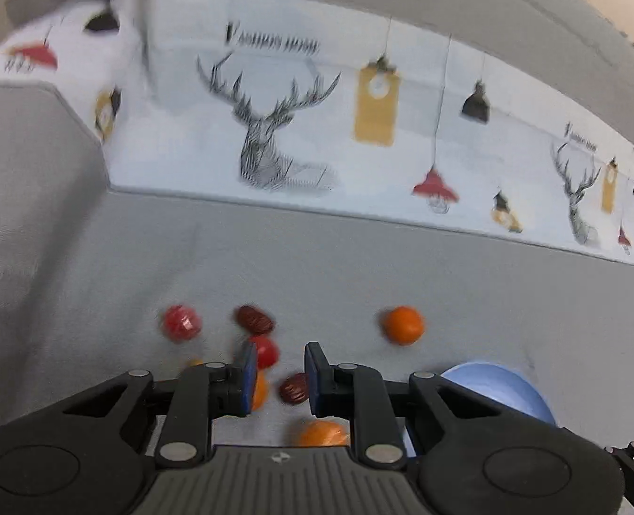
Question: Could you work out the distance between the spot at pixel <66, 370> and the spot at pixel <15, 368>? Give it in centimetres. Use a full sentence.
Answer: A straight line from the spot at pixel <66, 370> to the spot at pixel <15, 368> would be 4.7 cm long.

Question: Could you work out the distance between the spot at pixel <429, 128> and the spot at pixel <226, 97>? Give it in centimetres. Use a full sentence.
Answer: A straight line from the spot at pixel <429, 128> to the spot at pixel <226, 97> would be 29.3 cm long.

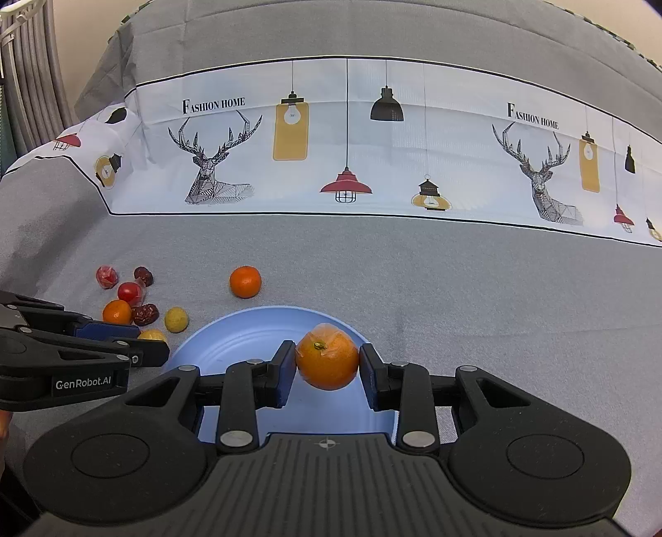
Question: Could you work out the distance between the spot at pixel <400, 142> and the spot at pixel <301, 24>? Give it in centimetres. Use a full sentence.
Answer: A straight line from the spot at pixel <400, 142> to the spot at pixel <301, 24> would be 28.9 cm long.

Question: Could you work out the distance between the spot at pixel <430, 235> and the spot at pixel <523, 359>? Give it in centimetres. Use a full sentence.
Answer: A straight line from the spot at pixel <430, 235> to the spot at pixel <523, 359> would be 21.2 cm long.

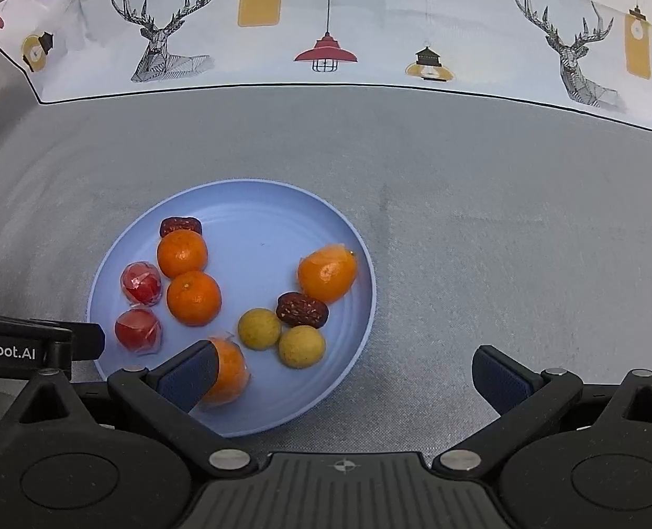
Question: Could you work out the distance between the spot at pixel <516, 315> and the spot at pixel <255, 350>? Give it in centimetres. Use a full sentence.
Answer: A straight line from the spot at pixel <516, 315> to the spot at pixel <255, 350> would be 18.2 cm long.

Question: Could you work out the distance between the spot at pixel <509, 431> and the spot at pixel <443, 181>? Give it in centimetres. Use a full sentence.
Answer: A straight line from the spot at pixel <509, 431> to the spot at pixel <443, 181> would be 30.3 cm long.

